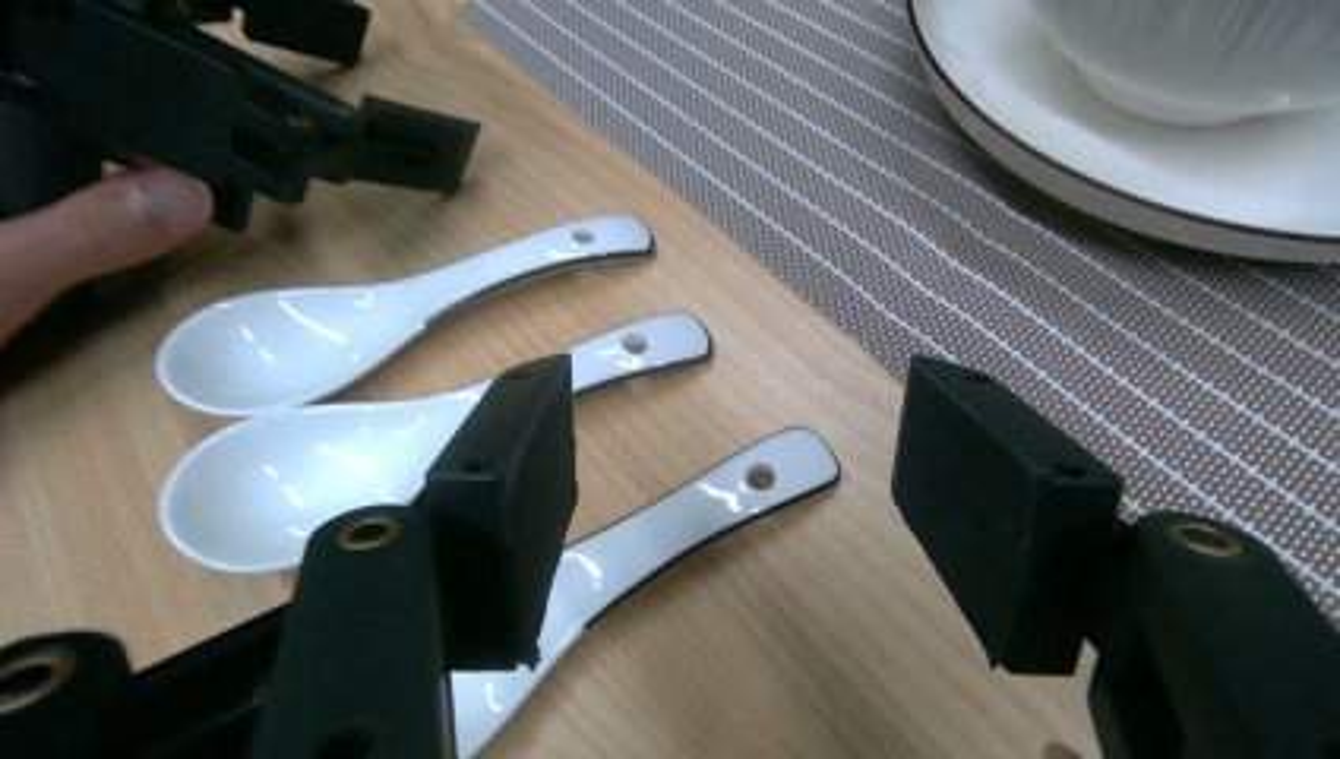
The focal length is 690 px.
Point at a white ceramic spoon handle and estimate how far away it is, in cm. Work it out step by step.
Location: (583, 241)
Opposite edges: (407, 299), (643, 228)
Span in pixels = sqrt((643 - 407)^2 + (299 - 228)^2) = 246 px
Real span: about 7.0 cm
Depth = focal length * real span / span in pixels = 690 * 7.0 / 246 = 19.6 cm
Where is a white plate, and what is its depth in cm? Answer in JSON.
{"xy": [1221, 188], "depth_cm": 18.4}
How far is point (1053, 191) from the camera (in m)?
0.173
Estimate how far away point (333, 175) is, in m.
0.184
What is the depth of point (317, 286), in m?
0.216
